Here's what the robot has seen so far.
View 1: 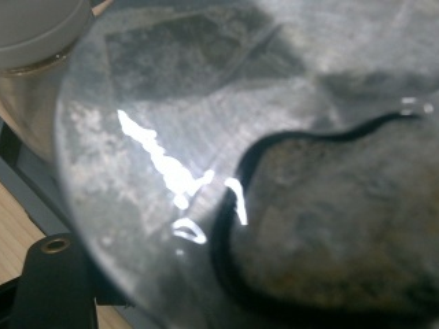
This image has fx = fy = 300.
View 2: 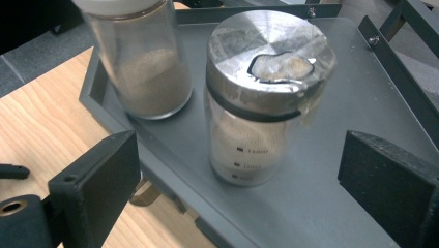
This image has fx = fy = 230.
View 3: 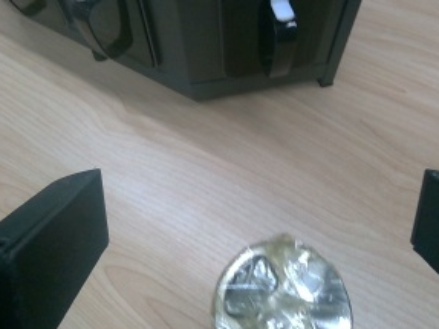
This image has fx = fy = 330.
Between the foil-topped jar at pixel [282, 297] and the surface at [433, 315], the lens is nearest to the foil-topped jar at pixel [282, 297].
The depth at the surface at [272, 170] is 27.4cm.
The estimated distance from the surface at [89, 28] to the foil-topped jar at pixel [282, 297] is 22.6cm.
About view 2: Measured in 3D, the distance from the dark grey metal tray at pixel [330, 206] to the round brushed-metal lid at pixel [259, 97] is 12.1cm.
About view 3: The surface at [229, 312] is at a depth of 12.3cm.
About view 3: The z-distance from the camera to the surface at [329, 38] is 26.5cm.
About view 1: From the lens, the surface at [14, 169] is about 18.0cm away.
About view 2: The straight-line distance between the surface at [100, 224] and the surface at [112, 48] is 11.3cm.
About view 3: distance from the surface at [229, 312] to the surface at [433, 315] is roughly 17.1cm
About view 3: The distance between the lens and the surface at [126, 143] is 29.1cm.
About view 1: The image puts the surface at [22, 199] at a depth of 16.8cm.
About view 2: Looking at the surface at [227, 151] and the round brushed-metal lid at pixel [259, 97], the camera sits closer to the round brushed-metal lid at pixel [259, 97].
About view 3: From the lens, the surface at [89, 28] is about 24.5cm away.
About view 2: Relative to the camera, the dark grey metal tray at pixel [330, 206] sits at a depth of 16.1cm.
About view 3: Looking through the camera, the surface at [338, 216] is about 25.2cm away.
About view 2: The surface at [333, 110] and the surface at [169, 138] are 15.0cm apart.
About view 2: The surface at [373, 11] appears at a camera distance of 159.8cm.
